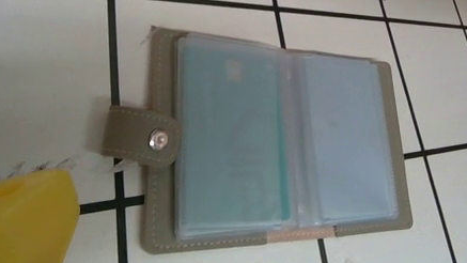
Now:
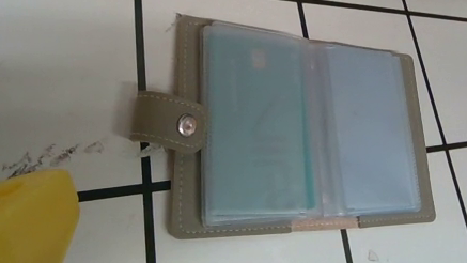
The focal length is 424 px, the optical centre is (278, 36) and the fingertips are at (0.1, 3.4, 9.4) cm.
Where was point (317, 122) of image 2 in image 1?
[293, 132]
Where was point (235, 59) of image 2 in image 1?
[210, 71]
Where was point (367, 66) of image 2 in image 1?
[344, 75]
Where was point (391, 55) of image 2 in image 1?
[369, 62]
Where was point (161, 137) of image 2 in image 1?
[133, 152]
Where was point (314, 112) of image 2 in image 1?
[290, 122]
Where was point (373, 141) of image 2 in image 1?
[350, 150]
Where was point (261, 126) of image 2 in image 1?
[236, 138]
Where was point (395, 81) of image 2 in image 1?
[373, 89]
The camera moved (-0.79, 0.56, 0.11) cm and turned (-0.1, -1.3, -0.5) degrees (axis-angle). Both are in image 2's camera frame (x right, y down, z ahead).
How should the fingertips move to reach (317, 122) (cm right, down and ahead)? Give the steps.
Match in image 1: (293, 132)
Lens distortion: small
Without the rotation = (293, 132) rotated by (0.1, 1.3, 0.5) degrees = (302, 131)
Disparity in x = 302 - 317 = -15 px
Pixels from centre = 302 - 278 = 24 px
Depth = (focal length · move right - pixels from centre · move ahead) / disparity = (424 · (-0.79) - 24 · 0.11) / (-15) = (-334.96 - 2.64) / (-15) = -337.6 / (-15) = 22.5 cm
Right of the camera = (x - centre x) · depth / focal length = (317 - 278) · 22.5 / 424 = 2.1 cm
Down from the camera = (y - centre y) · depth / focal length = (122 - 36) · 22.5 / 424 = 4.6 cm
From the fingertips = (right, down, depth) - fingertips = (2.1, 4.6, 22.5) - (0.1, 3.4, 9.4) = (2.0, 1.2, 13.1) cm
Between the fingers? no
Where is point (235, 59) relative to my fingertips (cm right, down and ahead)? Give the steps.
Match in image 1: (210, 71)
Lens distortion: small
Without the rotation = (210, 71) rotated by (0.1, 1.3, 0.5) degrees = (220, 70)
Disparity in x = 220 - 235 = -15 px
Pixels from centre = 220 - 278 = -58 px
Depth = (focal length · move right - pixels from centre · move ahead) / disparity = (424 · (-0.79) - (-58) · 0.11) / (-15) = (-334.96 - (-6.38)) / (-15) = -328.58 / (-15) = 21.9 cm
Right of the camera = (x - centre x) · depth / focal length = (235 - 278) · 21.9 / 424 = -2.2 cm
Down from the camera = (y - centre y) · depth / focal length = (59 - 36) · 21.9 / 424 = 1.2 cm
From the fingertips = (right, down, depth) - fingertips = (-2.2, 1.2, 21.9) - (0.1, 3.4, 9.4) = (-2.3, -2.2, 12.5) cm
Between the fingers? no
